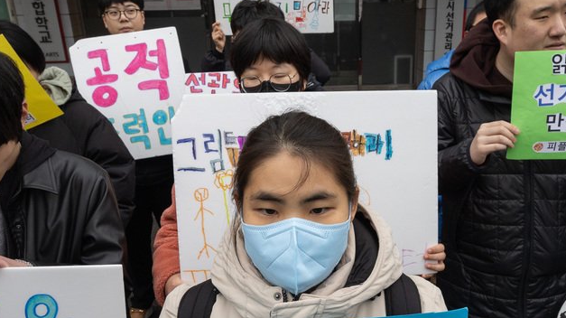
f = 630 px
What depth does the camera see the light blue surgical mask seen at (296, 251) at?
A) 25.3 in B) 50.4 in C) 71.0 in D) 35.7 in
D) 35.7 in
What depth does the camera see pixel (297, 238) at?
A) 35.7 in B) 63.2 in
A) 35.7 in
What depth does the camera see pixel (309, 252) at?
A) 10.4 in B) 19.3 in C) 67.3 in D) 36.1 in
D) 36.1 in
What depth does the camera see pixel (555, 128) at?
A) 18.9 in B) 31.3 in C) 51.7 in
C) 51.7 in
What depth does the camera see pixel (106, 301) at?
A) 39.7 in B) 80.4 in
A) 39.7 in
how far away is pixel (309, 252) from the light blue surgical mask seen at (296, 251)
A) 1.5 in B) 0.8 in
B) 0.8 in
